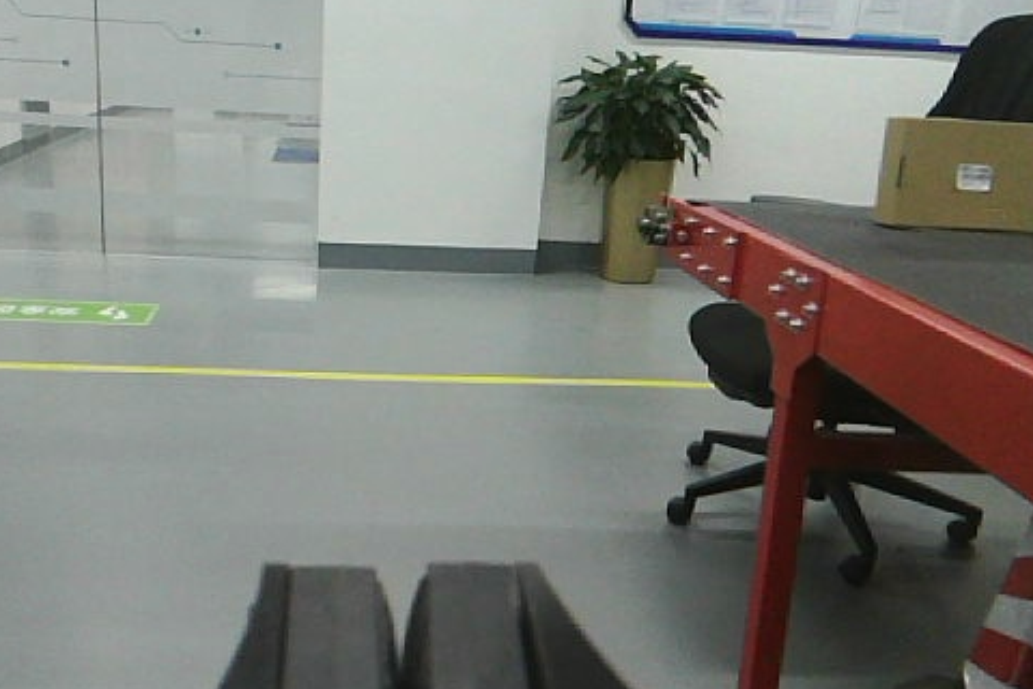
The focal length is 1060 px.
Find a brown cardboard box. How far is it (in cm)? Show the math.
Position in the image: (956, 173)
Edges: (965, 226), (971, 121)
Size in pixels = sqrt((971 - 965)**2 + (226 - 121)**2) = 105 px
True size ~ 14.3 cm
Depth = focal length * true size / size in pixels = 1060 * 14.3 / 105 = 144.4 cm
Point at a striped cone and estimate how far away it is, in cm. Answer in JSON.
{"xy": [1029, 657], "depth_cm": 145.5}
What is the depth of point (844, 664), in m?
1.819
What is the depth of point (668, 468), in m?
2.609
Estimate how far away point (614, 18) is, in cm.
456.9
